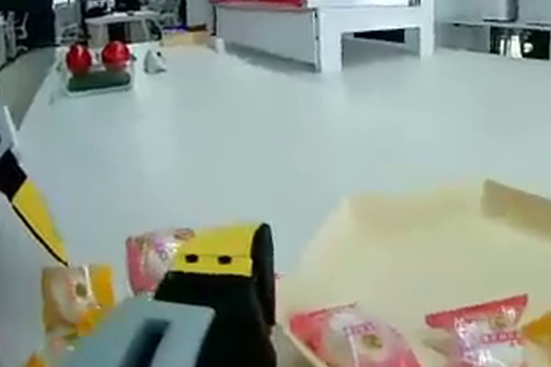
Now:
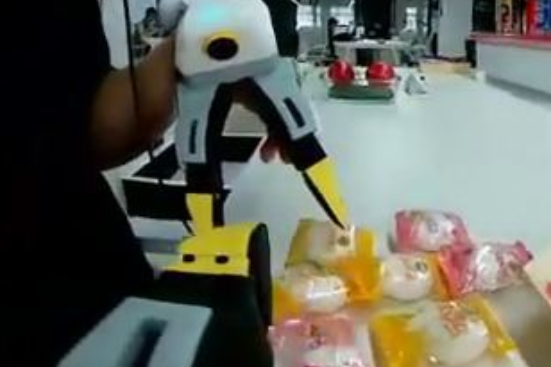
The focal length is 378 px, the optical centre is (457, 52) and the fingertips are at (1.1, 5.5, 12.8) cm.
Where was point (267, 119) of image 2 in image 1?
out of view
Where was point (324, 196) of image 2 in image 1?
[38, 232]
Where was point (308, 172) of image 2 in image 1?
[15, 203]
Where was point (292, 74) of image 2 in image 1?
out of view
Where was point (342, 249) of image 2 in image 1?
[82, 301]
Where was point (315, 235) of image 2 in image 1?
[56, 286]
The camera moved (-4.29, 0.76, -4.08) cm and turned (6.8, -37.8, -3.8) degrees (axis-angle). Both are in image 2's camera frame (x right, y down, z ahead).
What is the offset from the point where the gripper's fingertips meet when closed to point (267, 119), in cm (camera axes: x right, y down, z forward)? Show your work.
Match in image 1: out of view, so can't triangulate
Depth: about 25.8 cm
Right of the camera: about -14.5 cm
Down from the camera: about 5.1 cm
Offset = (right, down, depth) - fingertips = (-14.5, 5.1, 25.8) - (1.1, 5.5, 12.8) = (-15.6, -0.4, 13.0) cm
Between the fingers? no
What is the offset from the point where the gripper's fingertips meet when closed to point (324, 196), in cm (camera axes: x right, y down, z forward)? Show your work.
Match in image 1: (38, 232)
Lens distortion: too large to triangulate
Depth: about 23.8 cm
Right of the camera: about -9.3 cm
Down from the camera: about 10.0 cm
Offset = (right, down, depth) - fingertips = (-9.3, 10.0, 23.8) - (1.1, 5.5, 12.8) = (-10.4, 4.5, 11.0) cm
Between the fingers? no
